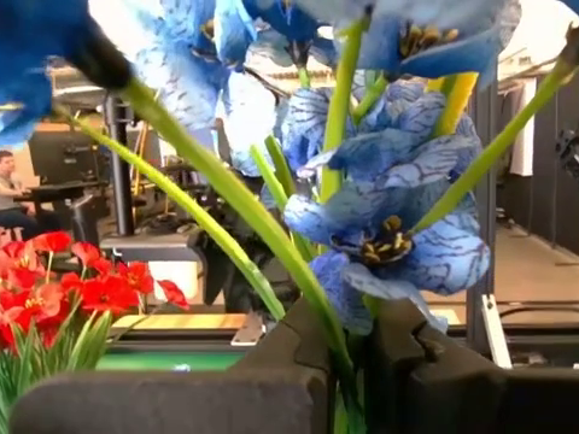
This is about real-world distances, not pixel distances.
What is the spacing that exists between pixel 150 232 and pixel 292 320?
1.18 m

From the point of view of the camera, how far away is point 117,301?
0.30 m

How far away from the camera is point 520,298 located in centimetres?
283.9

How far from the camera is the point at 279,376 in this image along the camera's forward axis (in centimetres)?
3.5

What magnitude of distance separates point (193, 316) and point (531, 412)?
0.91 metres

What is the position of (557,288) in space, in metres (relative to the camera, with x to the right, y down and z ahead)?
(2.109, 0.564, 2.948)

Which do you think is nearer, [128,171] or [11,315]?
[11,315]

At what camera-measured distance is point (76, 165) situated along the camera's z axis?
4175 millimetres

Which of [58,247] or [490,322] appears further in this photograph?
[490,322]

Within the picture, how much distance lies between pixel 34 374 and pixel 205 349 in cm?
45.3

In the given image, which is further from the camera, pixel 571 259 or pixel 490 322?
pixel 571 259

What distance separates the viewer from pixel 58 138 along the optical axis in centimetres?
404.0

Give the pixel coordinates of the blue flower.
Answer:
(381, 241)

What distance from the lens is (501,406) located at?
0.113 ft

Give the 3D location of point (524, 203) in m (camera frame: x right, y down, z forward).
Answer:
(2.715, -0.161, 4.379)

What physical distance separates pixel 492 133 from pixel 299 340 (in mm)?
635

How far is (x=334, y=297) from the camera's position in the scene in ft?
0.29

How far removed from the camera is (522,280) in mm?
3163
